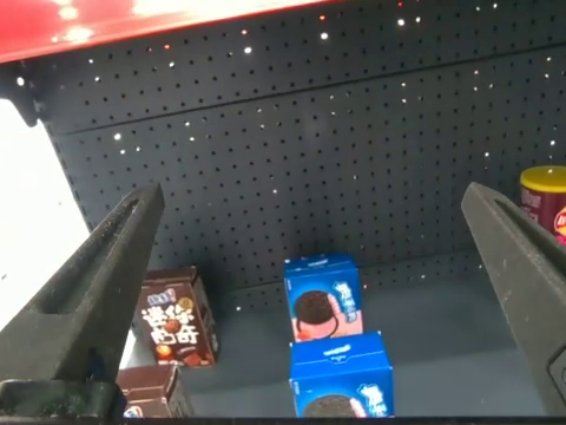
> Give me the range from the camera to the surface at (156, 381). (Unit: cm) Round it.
37 cm
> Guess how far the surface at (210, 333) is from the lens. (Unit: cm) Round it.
58 cm
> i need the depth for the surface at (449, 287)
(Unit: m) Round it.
0.65 m
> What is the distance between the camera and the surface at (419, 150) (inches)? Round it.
23 in
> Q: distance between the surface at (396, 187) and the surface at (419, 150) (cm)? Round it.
6 cm
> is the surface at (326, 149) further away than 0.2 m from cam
yep
